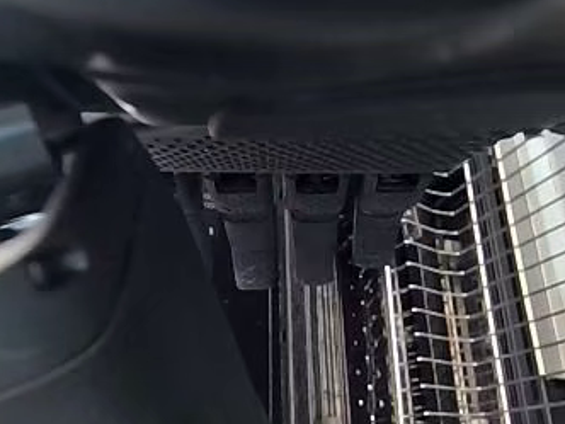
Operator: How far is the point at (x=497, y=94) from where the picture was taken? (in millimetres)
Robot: 63 millimeters.
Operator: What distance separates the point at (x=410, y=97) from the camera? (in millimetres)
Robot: 63 millimeters.
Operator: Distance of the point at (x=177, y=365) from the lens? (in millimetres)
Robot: 64 millimeters.
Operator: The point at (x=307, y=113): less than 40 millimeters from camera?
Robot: No.
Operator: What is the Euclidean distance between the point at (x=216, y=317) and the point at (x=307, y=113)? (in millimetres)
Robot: 32 millimeters.
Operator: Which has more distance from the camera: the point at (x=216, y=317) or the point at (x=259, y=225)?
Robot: The point at (x=259, y=225).
